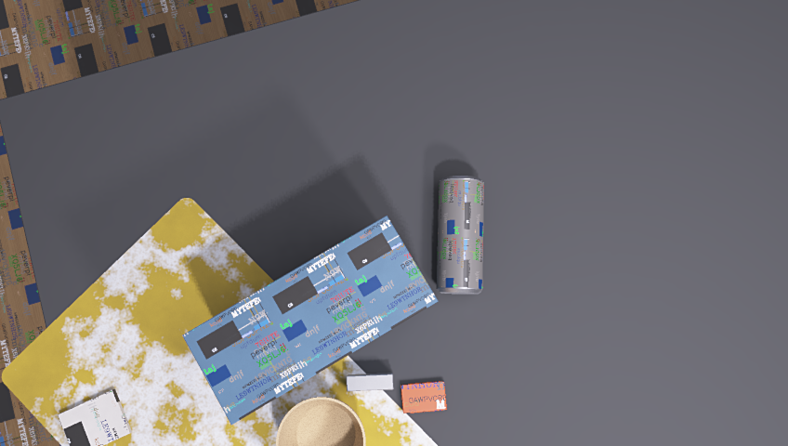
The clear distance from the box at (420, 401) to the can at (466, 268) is 10.1 centimeters.
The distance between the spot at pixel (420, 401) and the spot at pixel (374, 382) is 6.2 centimeters.
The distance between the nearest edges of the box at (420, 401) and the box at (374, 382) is 0.9 centimeters.
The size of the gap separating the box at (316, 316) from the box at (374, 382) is 1.9 centimeters.
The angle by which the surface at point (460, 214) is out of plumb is 83 deg.
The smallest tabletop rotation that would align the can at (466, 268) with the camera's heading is 1 deg.
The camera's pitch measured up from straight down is 8 deg.
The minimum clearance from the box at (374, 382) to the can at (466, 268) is 10.7 centimeters.
